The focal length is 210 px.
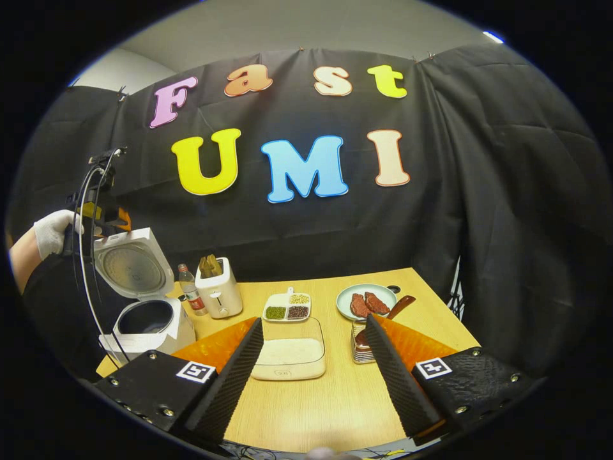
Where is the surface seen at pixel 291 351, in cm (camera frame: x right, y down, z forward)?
(-4.1, 34.9, 43.7)

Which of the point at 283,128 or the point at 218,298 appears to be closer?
the point at 218,298

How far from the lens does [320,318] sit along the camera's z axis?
1.886 ft

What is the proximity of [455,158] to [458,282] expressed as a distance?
2.459ft

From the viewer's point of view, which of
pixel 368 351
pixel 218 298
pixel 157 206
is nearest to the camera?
pixel 368 351

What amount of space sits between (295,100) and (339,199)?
1.801ft

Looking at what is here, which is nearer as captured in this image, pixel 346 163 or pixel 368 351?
pixel 368 351

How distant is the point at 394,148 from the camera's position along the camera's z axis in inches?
32.12

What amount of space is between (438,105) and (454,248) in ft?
2.93

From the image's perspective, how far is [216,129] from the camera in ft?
2.34

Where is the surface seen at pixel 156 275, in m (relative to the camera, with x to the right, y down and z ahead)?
(-0.399, 0.133, 0.426)

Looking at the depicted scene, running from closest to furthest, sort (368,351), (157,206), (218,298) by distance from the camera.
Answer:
(368,351)
(218,298)
(157,206)

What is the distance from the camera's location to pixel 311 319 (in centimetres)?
57.2

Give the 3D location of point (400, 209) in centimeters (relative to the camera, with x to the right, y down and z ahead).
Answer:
(42.8, -10.9, 86.8)

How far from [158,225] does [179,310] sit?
55.7 cm

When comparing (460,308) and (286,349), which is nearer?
(286,349)

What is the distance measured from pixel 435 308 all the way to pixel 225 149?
1.02 metres

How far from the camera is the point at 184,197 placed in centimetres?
76.5

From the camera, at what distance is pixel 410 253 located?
0.92 meters

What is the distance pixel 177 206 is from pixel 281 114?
0.64 meters

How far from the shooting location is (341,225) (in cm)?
88.3

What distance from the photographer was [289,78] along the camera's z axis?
0.70 meters

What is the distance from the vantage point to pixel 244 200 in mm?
819
